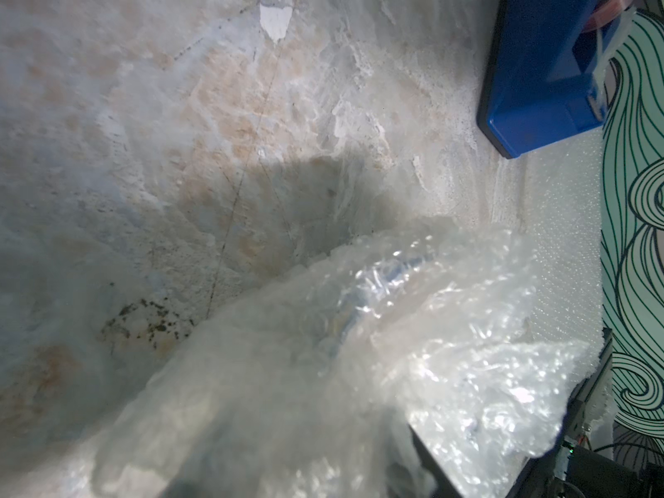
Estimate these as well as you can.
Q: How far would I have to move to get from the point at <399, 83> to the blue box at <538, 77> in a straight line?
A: approximately 12.2 cm
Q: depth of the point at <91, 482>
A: approximately 9.1 cm
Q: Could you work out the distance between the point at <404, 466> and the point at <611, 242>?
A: approximately 68.9 cm
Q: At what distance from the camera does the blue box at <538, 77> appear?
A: approximately 22.9 cm
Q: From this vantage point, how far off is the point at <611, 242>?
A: approximately 55.5 cm
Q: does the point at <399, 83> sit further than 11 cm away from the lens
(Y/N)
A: Y
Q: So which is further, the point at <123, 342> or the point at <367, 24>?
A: the point at <367, 24>
